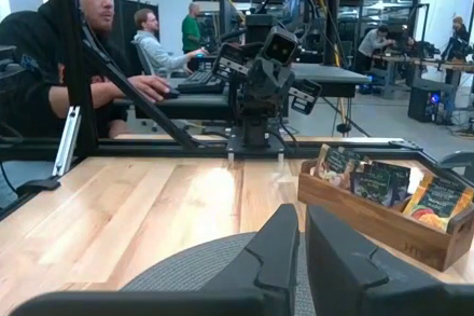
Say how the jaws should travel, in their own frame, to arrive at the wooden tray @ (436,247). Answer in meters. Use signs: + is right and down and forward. 0.182, 0.180, 0.244
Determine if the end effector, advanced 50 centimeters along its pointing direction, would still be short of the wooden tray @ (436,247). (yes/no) no
